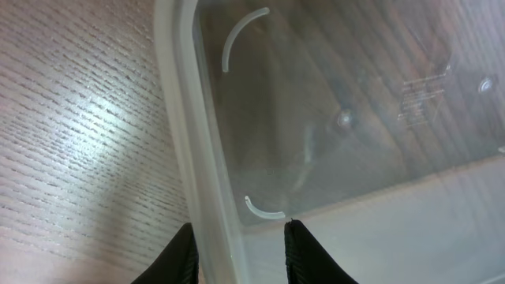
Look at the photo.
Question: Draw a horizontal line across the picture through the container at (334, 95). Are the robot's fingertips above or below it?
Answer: below

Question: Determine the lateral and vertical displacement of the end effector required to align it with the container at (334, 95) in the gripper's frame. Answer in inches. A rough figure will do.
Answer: 2in right; 1in up

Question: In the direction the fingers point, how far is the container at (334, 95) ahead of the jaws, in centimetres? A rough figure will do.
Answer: 9cm

